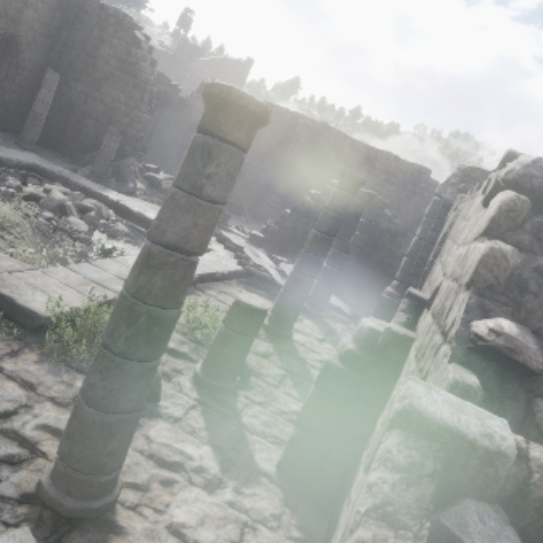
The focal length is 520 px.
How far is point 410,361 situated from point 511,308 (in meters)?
1.98

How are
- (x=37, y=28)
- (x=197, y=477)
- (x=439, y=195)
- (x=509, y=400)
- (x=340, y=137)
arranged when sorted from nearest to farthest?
(x=509, y=400)
(x=197, y=477)
(x=439, y=195)
(x=37, y=28)
(x=340, y=137)

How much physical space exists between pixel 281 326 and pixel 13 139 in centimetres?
1691

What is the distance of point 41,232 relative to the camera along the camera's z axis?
12284mm

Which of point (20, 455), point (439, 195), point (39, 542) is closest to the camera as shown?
point (39, 542)

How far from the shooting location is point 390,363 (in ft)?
20.7

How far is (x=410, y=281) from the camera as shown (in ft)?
47.8

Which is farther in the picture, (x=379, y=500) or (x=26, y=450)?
(x=26, y=450)

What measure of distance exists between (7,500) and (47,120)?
22.8 m

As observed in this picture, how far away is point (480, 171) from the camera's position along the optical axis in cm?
1477

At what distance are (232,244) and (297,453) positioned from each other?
1017 centimetres

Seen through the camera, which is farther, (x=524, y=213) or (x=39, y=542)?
(x=39, y=542)

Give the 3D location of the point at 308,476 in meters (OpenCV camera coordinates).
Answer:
(0.52, 2.60, 6.84)

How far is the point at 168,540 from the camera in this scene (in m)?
5.13

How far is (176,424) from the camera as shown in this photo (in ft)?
23.1

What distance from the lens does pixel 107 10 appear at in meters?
23.3

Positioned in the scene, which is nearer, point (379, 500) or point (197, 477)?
point (379, 500)

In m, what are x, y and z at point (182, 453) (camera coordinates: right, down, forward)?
(-1.01, 2.15, 6.52)

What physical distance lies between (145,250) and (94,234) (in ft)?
34.0

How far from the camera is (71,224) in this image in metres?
13.8

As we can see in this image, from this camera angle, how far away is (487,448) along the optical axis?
1934 mm

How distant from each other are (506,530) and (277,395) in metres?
7.34

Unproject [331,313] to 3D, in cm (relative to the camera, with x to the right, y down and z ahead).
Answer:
(192, 125, 1599)
